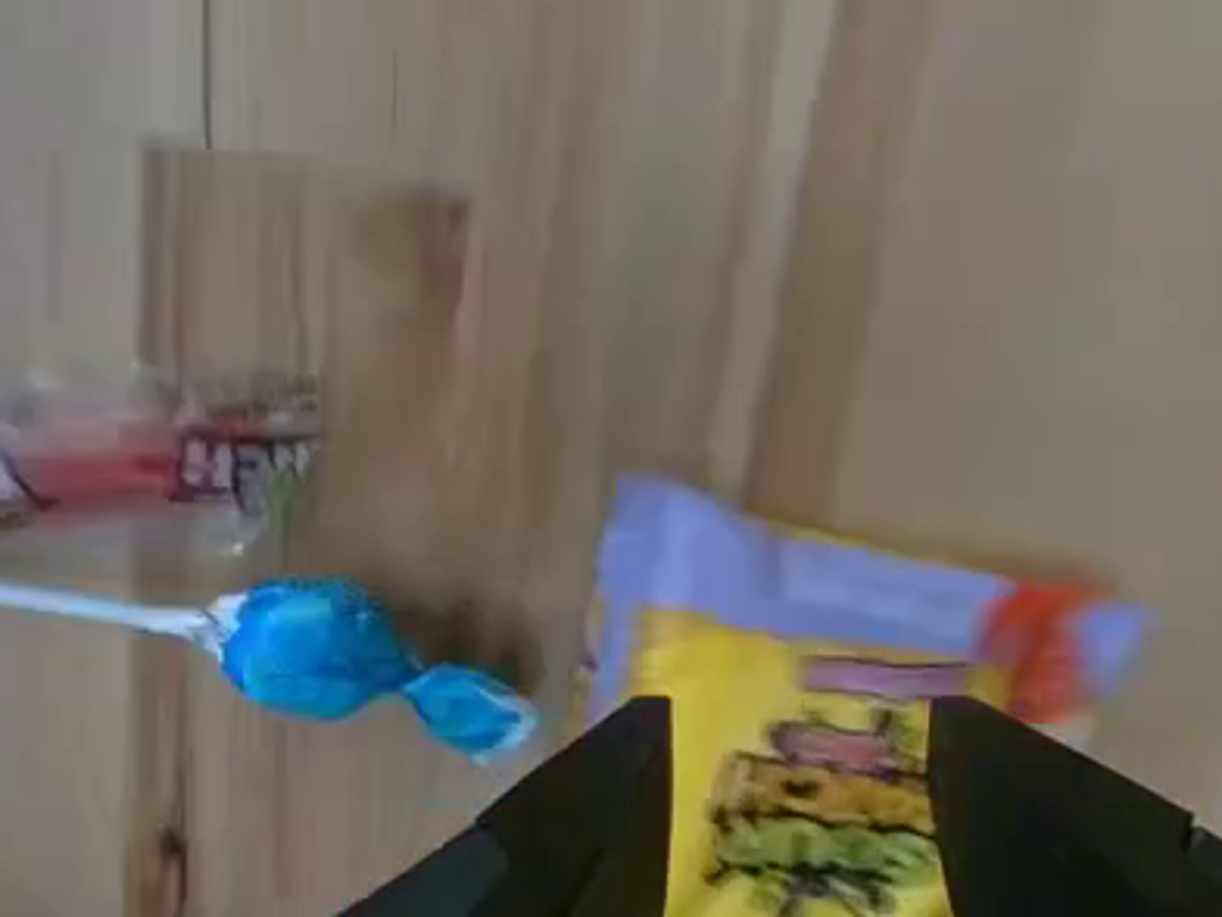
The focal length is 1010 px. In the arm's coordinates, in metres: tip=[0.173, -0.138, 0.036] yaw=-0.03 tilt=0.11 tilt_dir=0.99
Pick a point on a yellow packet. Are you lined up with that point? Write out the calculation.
Yellow packet: pixel (802, 853)
Spot straight below the gripper: (773, 620)
Offset right in the picture ≈ 0.005 m
Offset up in the picture ≈ -0.041 m
Picture right, in the arm's axes = (cos(yaw), sin(yaw)) = (cos(-0.03), sin(-0.03)) = (1.000, -0.030)
Picture up, in the arm's axes = (-sin(yaw), cos(yaw)) = (0.030, 1.000)
Move = offset right × picture right + offset up × picture up = 0.005 × (1.000, -0.030) + (-0.041) × (0.030, 1.000) = (0.004, -0.041) m
Goal = tip + move = (0.173, -0.138) + (0.004, -0.041) = (0.177, -0.179) m
Distance to move = √(0.004² + (-0.041)²) = 0.041 m
Lined up (within 0.02 m)? 0.041 ≥ 0.02, so no
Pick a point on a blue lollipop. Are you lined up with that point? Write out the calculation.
Blue lollipop: pixel (303, 644)
Spot straight below the gripper: (773, 620)
Offset right in the picture ≈ -0.066 m
Offset up in the picture ≈ 0.001 m
Picture right, in the arm's axes = (cos(yaw), sin(yaw)) = (cos(-0.03), sin(-0.03)) = (1.000, -0.030)
Picture up, in the arm's axes = (-sin(yaw), cos(yaw)) = (0.030, 1.000)
Move = offset right × picture right + offset up × picture up = -0.066 × (1.000, -0.030) + 0.001 × (0.030, 1.000) = (-0.066, 0.003) m
Goal = tip + move = (0.173, -0.138) + (-0.066, 0.003) = (0.107, -0.135) m
Distance to move = √((-0.066)² + 0.003²) = 0.066 m
Lined up (within 0.02 m)? 0.066 ≥ 0.02, so no
